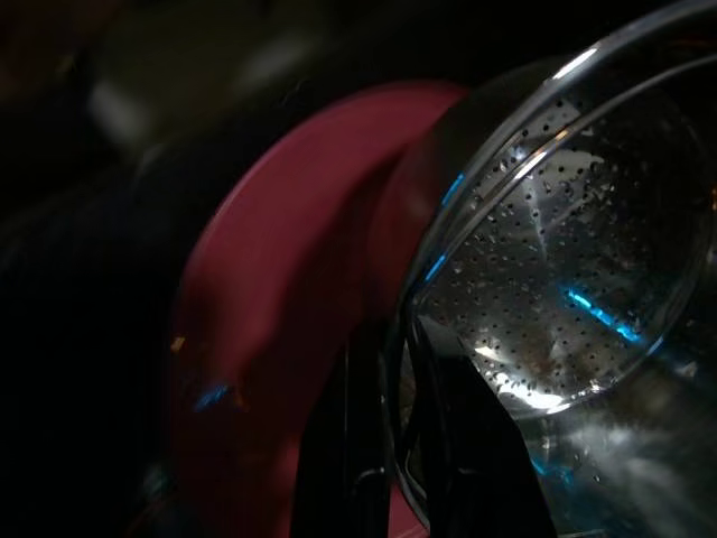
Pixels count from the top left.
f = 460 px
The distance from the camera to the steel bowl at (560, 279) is 0.170 meters.
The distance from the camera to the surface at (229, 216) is 0.163 meters.
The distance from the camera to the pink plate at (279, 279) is 0.180 meters.
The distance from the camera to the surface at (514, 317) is 0.172 meters.
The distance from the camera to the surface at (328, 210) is 0.185 meters.
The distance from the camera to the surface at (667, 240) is 0.168 meters.
